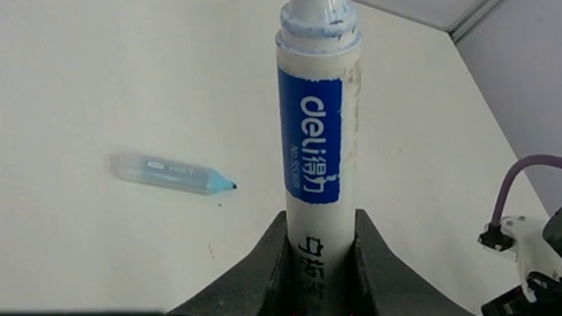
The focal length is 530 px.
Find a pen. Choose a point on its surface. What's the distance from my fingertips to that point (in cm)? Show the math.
Where the fingertips would meet: pixel (320, 221), depth: about 14.9 cm
Pen: pixel (320, 36), depth: about 8.8 cm
Ahead = object depth - fingertip depth = 8.8 - 14.9 = -6.1 cm
Right of the fingertips: about 0.1 cm
Down from the fingertips: about -3.8 cm
Total distance = sqrt(ahead^2 + right^2 + down^2) = sqrt((-6.1)^2 + 0.1^2 + (-3.8)^2) = 7.2 cm
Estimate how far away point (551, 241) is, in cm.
36.1
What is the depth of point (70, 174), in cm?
38.8
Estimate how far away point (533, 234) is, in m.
0.44
